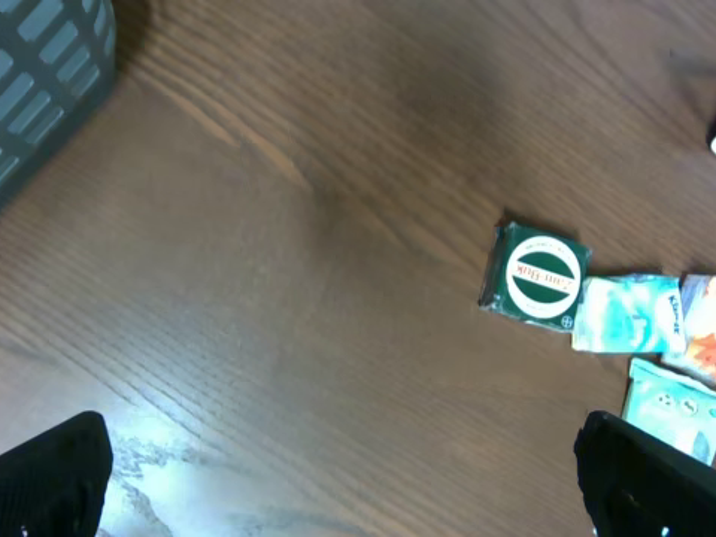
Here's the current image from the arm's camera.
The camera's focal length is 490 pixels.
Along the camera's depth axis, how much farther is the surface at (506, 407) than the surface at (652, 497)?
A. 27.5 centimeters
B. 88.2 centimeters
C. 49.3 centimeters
A
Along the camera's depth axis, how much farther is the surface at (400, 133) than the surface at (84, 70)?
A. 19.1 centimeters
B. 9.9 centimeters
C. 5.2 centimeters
B
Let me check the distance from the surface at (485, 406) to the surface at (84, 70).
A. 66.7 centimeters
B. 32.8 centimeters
B
